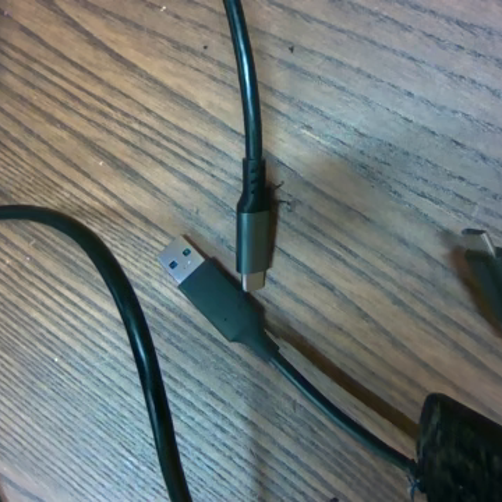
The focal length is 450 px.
**Question:** Is the black usb-a plug @ column 218, row 297 beyond where the jaws end up after a 0.025 m advance along their pointing direction?
**Answer:** Yes.

